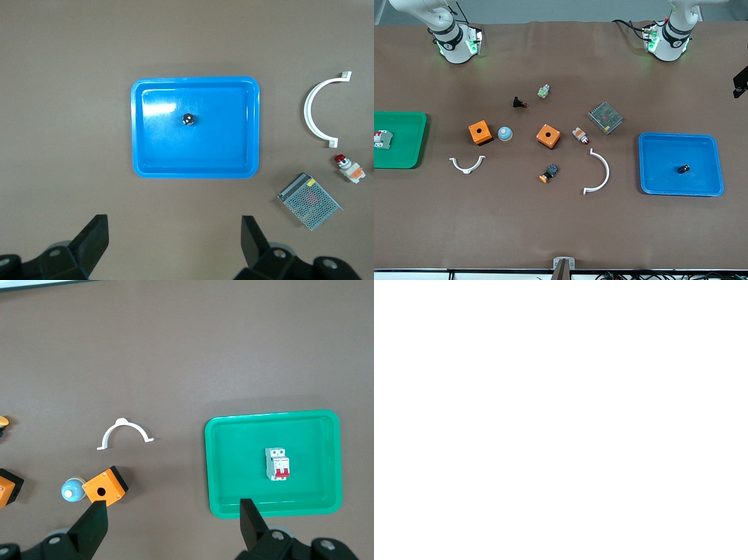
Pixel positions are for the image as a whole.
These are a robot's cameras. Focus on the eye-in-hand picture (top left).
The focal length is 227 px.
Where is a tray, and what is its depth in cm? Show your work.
Pixel: (195, 169)
Edge pixels: (131, 127), (259, 127)
Size in pixels = 259 - 131 = 128 px
True size ~ 33.3 cm
Depth = focal length * true size / size in pixels = 227 * 33.3 / 128 = 59.1 cm
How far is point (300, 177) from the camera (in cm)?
60.5
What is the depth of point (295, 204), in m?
0.591
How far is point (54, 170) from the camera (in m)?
0.647
